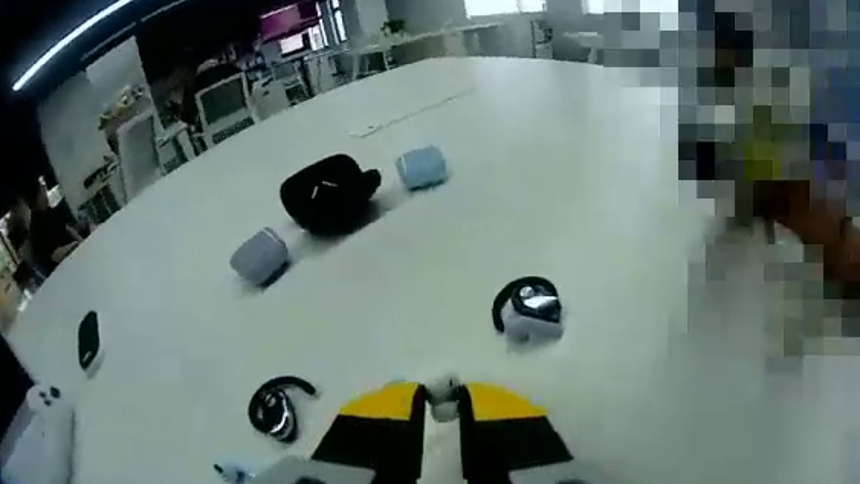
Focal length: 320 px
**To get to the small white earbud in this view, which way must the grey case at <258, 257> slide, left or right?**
right

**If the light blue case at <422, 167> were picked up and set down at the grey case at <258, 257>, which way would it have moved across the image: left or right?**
left

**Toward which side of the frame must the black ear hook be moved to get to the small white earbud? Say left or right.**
right

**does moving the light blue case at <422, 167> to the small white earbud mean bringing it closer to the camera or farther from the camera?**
closer

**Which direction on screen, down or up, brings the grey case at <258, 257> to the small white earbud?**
down

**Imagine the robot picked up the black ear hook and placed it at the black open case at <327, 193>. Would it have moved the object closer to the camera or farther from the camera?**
farther

